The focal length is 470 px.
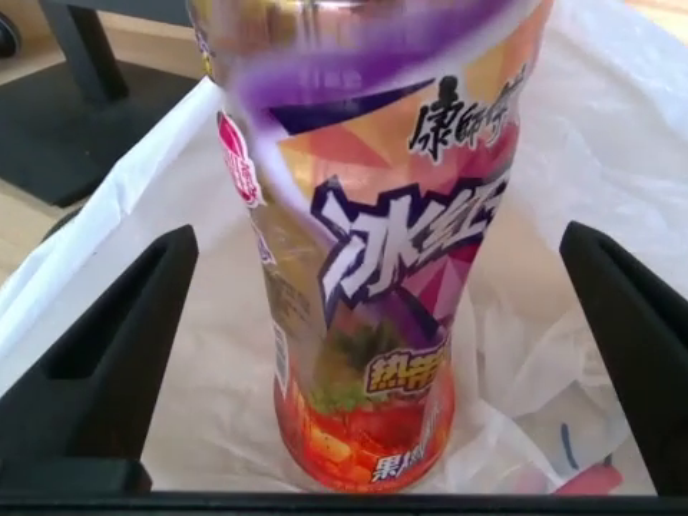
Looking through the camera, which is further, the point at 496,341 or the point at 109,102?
the point at 109,102

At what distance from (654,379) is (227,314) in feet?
0.537

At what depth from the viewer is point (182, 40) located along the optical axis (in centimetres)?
44.3

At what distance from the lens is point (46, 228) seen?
0.258 metres

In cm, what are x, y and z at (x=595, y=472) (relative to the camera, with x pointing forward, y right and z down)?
(14.7, 8.0, 6.8)

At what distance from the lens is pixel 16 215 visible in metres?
0.267

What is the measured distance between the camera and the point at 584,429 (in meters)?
0.154

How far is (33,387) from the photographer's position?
7.2 centimetres

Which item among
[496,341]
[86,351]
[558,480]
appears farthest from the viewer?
[496,341]

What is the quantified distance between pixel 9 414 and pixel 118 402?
15 mm

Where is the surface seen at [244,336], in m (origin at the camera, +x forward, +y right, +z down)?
(0.200, -0.042, 0.034)

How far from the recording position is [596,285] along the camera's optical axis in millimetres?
103

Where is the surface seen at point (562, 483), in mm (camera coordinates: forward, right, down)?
(146, 69, 71)

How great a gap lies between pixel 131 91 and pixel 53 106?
56 mm

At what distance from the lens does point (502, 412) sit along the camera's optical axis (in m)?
0.159

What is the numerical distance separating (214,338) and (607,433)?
151 mm

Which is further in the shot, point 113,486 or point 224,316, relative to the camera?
point 224,316

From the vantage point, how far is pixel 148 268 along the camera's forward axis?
0.102 meters

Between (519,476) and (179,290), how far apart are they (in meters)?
0.117

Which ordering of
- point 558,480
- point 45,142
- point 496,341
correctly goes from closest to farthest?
point 558,480, point 496,341, point 45,142

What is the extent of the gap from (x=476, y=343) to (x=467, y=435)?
3.8cm

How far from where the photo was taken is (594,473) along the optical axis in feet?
0.481
